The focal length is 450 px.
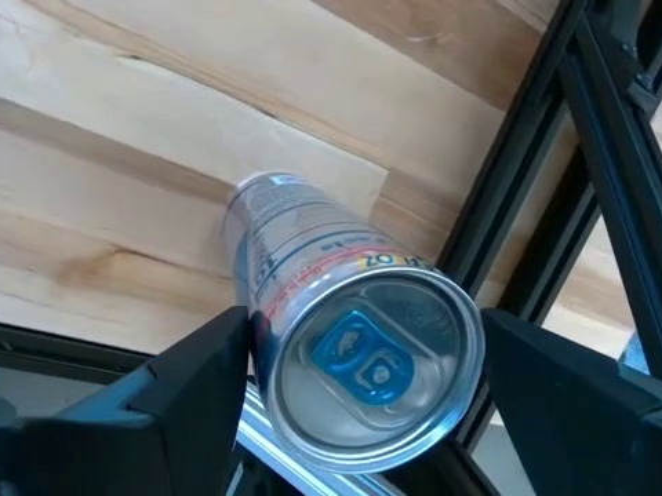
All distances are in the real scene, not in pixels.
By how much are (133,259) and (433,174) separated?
0.15m

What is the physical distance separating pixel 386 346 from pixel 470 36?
17.8 cm

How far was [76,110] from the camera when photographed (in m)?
0.18

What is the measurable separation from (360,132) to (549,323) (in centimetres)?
17.4

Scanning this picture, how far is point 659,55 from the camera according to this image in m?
0.22

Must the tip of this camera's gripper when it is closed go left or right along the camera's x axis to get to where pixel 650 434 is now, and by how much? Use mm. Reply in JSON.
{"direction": "right", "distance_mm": 30}

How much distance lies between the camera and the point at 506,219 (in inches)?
9.01

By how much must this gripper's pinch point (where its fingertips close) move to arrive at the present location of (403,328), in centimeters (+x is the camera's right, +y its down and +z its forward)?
(0.5, -0.1, -1.1)

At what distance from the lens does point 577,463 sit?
0.07 meters

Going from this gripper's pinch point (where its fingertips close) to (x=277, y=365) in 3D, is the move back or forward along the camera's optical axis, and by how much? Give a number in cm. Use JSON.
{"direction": "back", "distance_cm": 2.1}

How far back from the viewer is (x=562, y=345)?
0.08 meters

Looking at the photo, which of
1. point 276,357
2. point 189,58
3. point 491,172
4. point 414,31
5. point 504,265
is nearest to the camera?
point 276,357

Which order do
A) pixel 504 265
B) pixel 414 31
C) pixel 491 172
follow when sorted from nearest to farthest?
pixel 414 31
pixel 491 172
pixel 504 265

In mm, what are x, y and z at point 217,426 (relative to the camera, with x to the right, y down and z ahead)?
(-20, 32, 79)

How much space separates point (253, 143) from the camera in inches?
8.00

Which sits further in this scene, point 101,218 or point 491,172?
point 491,172

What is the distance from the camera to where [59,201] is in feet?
0.62

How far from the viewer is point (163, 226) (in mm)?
205

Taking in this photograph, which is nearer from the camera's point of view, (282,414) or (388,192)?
(282,414)

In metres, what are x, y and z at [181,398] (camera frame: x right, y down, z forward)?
(-0.021, 0.022, 0.063)

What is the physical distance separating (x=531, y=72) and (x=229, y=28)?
0.488 feet

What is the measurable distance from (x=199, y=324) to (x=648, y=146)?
0.693ft

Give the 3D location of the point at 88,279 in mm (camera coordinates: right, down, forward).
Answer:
(-111, 14, 204)

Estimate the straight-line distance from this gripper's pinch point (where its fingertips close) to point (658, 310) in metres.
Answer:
0.10

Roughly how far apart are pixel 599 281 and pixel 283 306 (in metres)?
0.26

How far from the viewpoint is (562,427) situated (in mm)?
73

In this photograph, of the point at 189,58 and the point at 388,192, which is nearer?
the point at 189,58
